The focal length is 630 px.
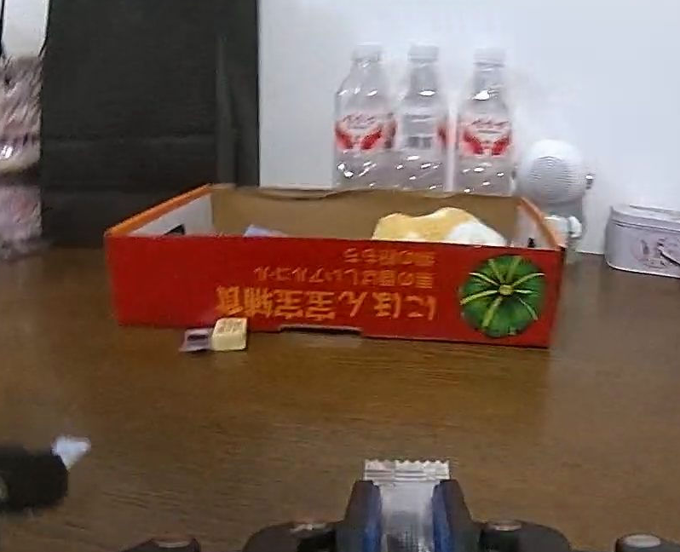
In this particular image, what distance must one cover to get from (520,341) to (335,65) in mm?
450

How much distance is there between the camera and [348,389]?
36.9 cm

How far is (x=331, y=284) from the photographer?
433 millimetres

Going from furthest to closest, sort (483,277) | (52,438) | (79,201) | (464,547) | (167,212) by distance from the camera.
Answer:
(79,201) → (167,212) → (483,277) → (52,438) → (464,547)

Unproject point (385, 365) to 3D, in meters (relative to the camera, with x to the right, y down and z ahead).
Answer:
(0.029, 0.057, 0.400)

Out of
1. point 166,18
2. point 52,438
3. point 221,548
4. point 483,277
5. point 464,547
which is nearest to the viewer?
point 464,547

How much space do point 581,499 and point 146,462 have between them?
20.9 centimetres

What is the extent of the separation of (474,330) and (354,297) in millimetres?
85

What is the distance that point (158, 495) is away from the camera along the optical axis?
0.27 metres

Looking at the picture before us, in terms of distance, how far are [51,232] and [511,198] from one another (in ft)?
1.79

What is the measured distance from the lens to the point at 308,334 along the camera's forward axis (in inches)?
17.76

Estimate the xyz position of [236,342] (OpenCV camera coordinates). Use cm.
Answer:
(-7.0, 4.4, 42.2)

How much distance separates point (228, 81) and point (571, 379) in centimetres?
48.8

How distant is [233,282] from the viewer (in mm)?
444

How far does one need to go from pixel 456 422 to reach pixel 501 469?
0.161 ft

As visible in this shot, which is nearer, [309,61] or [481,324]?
[481,324]

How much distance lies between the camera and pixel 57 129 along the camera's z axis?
2.318 feet

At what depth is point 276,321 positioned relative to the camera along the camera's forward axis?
0.45m

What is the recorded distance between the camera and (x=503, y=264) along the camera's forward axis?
1.340 feet

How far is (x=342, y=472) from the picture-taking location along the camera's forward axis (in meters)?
0.29

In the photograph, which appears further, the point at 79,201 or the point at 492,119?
the point at 79,201

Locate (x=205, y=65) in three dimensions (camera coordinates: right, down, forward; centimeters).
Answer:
(-14.5, -22.6, 64.2)

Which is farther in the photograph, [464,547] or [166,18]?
[166,18]
